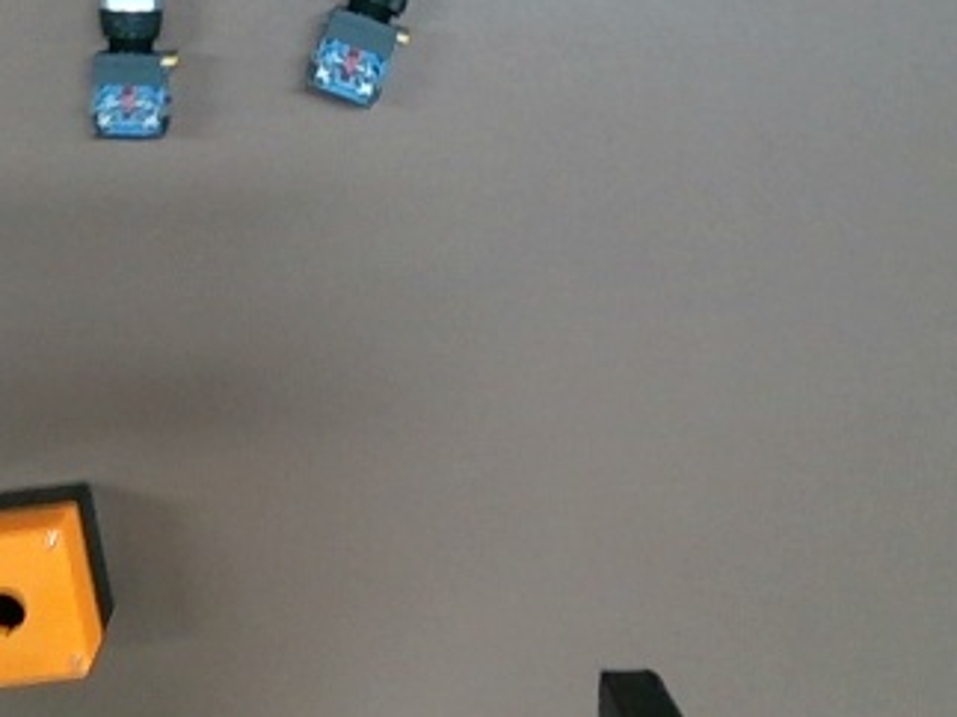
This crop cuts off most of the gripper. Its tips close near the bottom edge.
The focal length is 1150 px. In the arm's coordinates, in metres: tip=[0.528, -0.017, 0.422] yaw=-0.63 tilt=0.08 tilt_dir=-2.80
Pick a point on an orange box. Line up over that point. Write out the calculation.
Orange box: pixel (19, 599)
Going straight down, the gripper lands at: (347, 240)
Gap right in the picture ≈ -0.164 m
Gap up in the picture ≈ -0.172 m
Picture right, in the arm's axes = (cos(yaw), sin(yaw)) = (cos(-0.63), sin(-0.63)) = (0.808, -0.589)
Picture up, in the arm's axes = (-sin(yaw), cos(yaw)) = (0.589, 0.808)
Move = gap right × picture right + gap up × picture up = -0.164 × (0.808, -0.589) + (-0.172) × (0.589, 0.808) = (-0.234, -0.042) m
Target = tip + move = (0.528, -0.017) + (-0.234, -0.042) = (0.294, -0.059) m
Length of the move = √((-0.234)² + (-0.042)²) = 0.238 m
Lined up to begin with (within 0.02 m)? 0.238 ≥ 0.02, so no
